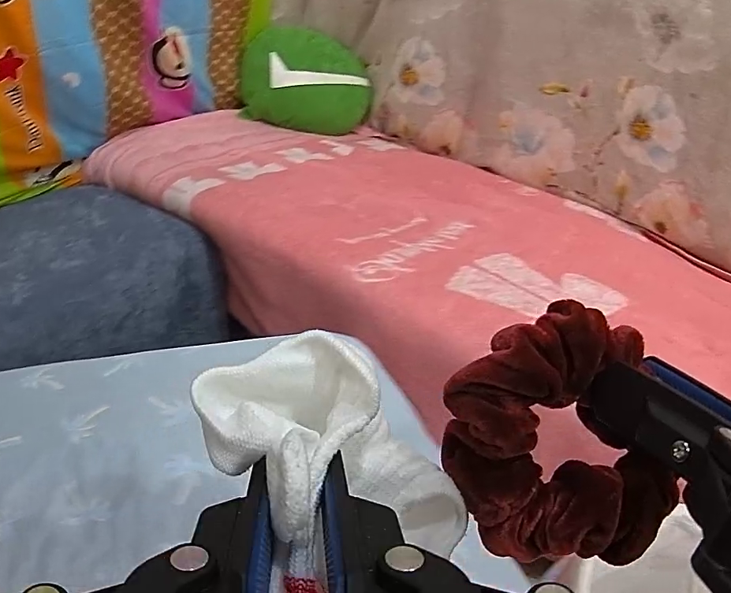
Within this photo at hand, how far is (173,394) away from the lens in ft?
1.41

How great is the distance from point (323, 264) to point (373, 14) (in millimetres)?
866

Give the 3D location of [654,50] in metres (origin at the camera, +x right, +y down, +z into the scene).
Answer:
(0.599, -0.505, 0.762)

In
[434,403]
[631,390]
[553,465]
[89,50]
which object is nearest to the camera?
[631,390]

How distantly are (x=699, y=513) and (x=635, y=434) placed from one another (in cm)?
3.9

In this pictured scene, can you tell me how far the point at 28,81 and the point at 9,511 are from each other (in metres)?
0.78

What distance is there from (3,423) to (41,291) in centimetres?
27.8

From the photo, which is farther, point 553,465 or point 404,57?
point 404,57

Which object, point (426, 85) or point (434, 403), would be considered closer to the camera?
point (434, 403)

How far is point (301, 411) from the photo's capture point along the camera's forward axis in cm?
12.0

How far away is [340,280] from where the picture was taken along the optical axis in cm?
60.9

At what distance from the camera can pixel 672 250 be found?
0.91 m

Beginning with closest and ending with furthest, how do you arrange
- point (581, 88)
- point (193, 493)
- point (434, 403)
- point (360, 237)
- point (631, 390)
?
point (631, 390) → point (193, 493) → point (434, 403) → point (360, 237) → point (581, 88)

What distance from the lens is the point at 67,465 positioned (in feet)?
1.09

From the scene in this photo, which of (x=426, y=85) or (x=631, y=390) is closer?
(x=631, y=390)

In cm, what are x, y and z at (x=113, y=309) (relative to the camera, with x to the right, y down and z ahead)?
(-36.8, 1.3, 64.5)

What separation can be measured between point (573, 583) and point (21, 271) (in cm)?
79.0

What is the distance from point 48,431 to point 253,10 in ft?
3.73

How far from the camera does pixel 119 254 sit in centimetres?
68.0

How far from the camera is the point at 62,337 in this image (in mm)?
573

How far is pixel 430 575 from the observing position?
70mm

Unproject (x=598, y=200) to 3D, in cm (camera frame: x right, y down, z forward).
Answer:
(53.7, -22.6, 100.6)

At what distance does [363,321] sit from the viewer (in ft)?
1.94
